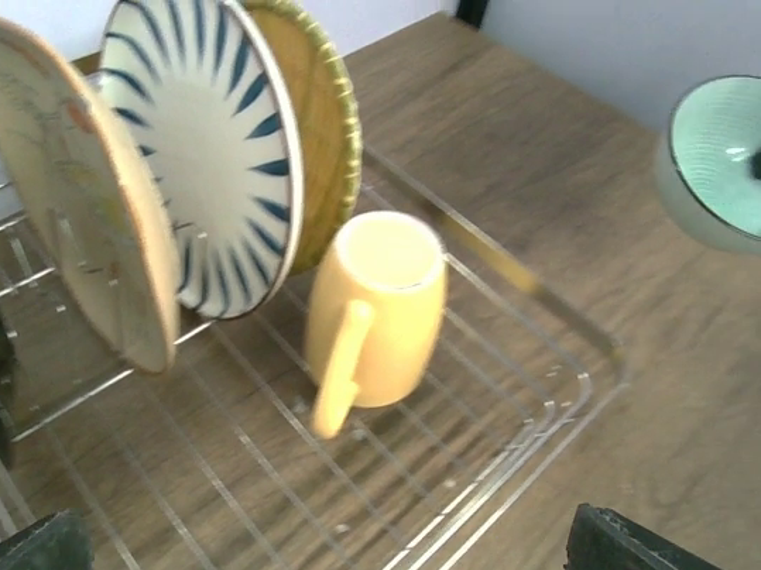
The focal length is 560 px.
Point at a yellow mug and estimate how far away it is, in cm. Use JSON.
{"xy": [379, 292], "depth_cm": 27.2}
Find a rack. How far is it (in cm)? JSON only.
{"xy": [261, 549], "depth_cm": 32.5}
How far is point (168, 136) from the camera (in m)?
0.354
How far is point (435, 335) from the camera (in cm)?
31.8
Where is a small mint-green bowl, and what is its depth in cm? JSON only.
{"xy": [720, 123], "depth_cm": 33.1}
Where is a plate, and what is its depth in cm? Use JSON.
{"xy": [189, 74], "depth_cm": 31.9}
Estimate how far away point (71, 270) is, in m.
0.371
